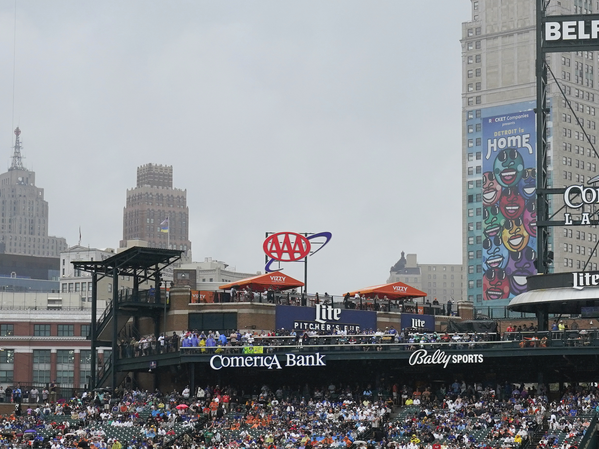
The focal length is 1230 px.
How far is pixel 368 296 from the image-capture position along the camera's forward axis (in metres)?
76.5

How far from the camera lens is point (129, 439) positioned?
57.1 metres

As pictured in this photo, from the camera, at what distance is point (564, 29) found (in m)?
59.0

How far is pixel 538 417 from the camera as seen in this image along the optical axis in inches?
2136

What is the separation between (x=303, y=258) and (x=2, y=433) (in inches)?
1025

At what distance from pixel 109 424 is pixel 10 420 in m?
5.50

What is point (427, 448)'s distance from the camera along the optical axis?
5106 centimetres

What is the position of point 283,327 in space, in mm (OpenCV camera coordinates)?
(-902, 5966, 71411)

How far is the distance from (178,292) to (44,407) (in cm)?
1095

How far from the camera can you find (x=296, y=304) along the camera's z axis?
2887 inches

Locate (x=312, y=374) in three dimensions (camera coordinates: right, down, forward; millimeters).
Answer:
(683, 8106, 66193)

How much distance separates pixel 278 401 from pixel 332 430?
6.36 m

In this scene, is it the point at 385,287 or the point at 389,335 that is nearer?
the point at 389,335

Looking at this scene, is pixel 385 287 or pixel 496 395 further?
pixel 385 287

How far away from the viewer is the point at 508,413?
55493 mm

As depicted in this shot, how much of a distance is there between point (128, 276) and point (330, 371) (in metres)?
14.6

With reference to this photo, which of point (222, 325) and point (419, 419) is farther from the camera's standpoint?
point (222, 325)

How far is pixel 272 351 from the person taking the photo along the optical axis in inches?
2461

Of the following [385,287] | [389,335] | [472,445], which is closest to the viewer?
[472,445]

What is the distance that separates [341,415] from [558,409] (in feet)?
34.5

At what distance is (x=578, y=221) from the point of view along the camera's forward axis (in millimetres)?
57308

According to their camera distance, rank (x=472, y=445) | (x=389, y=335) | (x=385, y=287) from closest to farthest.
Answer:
(x=472, y=445) → (x=389, y=335) → (x=385, y=287)

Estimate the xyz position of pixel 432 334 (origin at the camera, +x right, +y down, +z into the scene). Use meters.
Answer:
(6.83, 5.69, 62.75)
